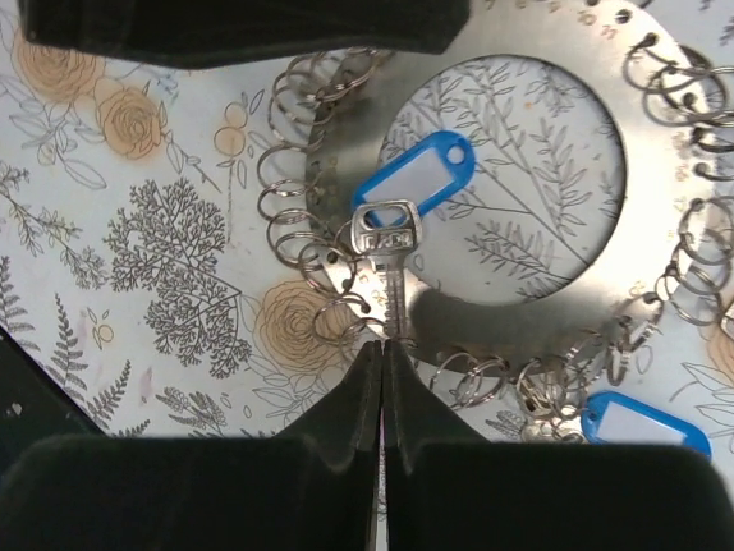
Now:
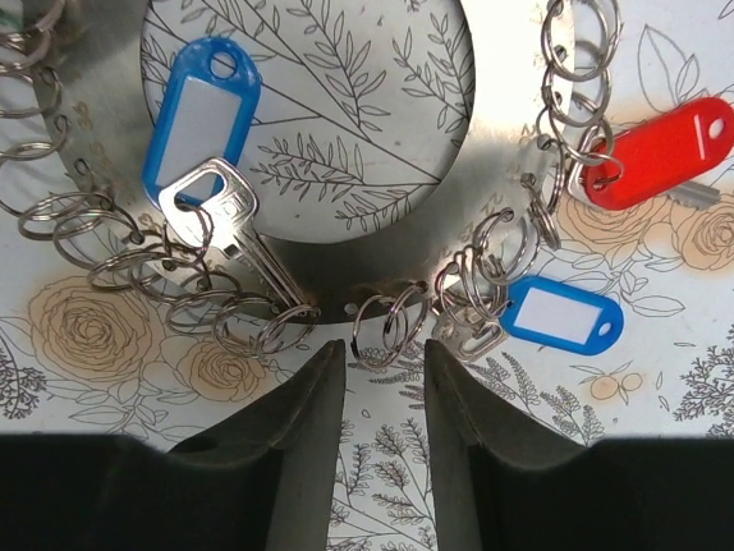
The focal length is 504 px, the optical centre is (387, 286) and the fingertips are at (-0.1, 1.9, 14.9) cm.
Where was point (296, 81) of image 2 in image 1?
[520, 184]
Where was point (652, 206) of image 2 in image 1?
out of view
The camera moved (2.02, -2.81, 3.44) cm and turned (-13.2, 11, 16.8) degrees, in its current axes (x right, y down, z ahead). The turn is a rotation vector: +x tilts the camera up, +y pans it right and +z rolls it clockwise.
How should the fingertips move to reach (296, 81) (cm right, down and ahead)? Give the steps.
In image 1: (520, 184)
Lens distortion: small
With the camera's turn undone = (520, 184) rotated by (13.2, -11, -16.8) degrees = (374, 38)
Disparity in x = 374 - 296 = 78 px
Pixels from centre = 374 - 387 = -13 px
Depth = (focal length × move right - pixels from centre × move ahead) / disparity = (504 × 2.02 - (-13) × 3.44) / 78 = (1018.08 - (-44.72)) / 78 = 1062.8 / 78 = 13.6 cm
Right of the camera = (x - centre x) × depth / focal length = (296 - 387) × 13.6 / 504 = -2.5 cm
Down from the camera = (y - centre y) × depth / focal length = (81 - 286) × 13.6 / 504 = -5.5 cm
From the fingertips = (right, down, depth) - fingertips = (-2.5, -5.5, 13.6) - (-0.1, 1.9, 14.9) = (-2.4, -7.4, -1.3) cm
Would closing now pinch that exact spot? no
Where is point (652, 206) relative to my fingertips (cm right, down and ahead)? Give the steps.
In image 1: out of view, so can't triangulate
Depth ≈ 16.1 cm
Right of the camera = (x - centre x) × depth / focal length = (652 - 387) × 16.1 / 504 = 8.5 cm
Down from the camera = (y - centre y) × depth / focal length = (206 - 286) × 16.1 / 504 = -2.6 cm
From the fingertips = (right, down, depth) - fingertips = (8.5, -2.6, 16.1) - (-0.1, 1.9, 14.9) = (8.6, -4.5, 1.2) cm
Would closing now pinch that exact spot? no
